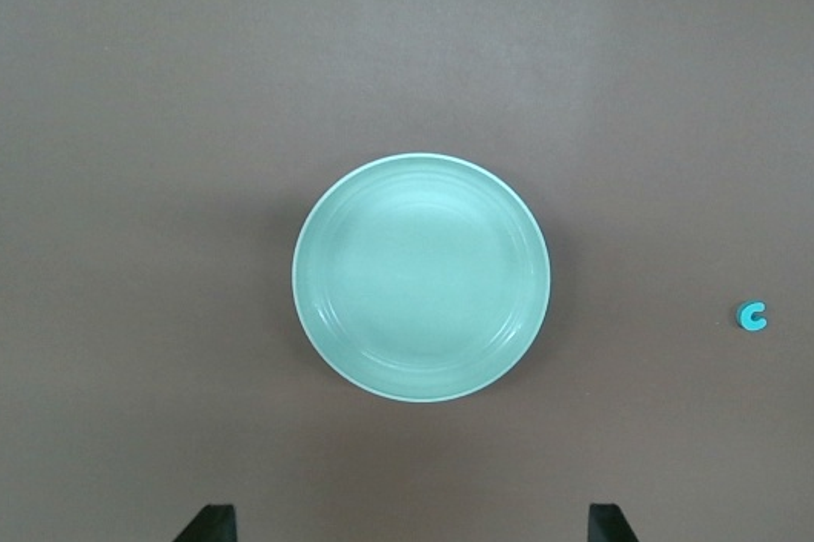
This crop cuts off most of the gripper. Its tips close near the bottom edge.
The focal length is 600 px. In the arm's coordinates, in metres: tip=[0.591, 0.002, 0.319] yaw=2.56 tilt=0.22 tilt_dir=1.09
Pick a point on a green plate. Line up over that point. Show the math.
Green plate: at (421, 278)
Spot straight below the gripper: (428, 250)
Gap right in the picture ≈ -0.005 m
Gap up in the picture ≈ -0.023 m
Picture right, in the arm's axes = (cos(yaw), sin(yaw)) = (cos(2.56), sin(2.56)) = (-0.836, 0.549)
Picture up, in the arm's axes = (-sin(yaw), cos(yaw)) = (-0.549, -0.836)
Move = gap right · picture right + gap up · picture up = -0.005 · (-0.836, 0.549) + (-0.023) · (-0.549, -0.836) = (0.017, 0.016) m
Goal = tip + move = (0.591, 0.002) + (0.017, 0.016) = (0.608, 0.018) m
Distance to move = √(0.017² + 0.016²) = 0.023 m
Lined up before the move (within 0.02 m)? 0.023 ≥ 0.02, so no
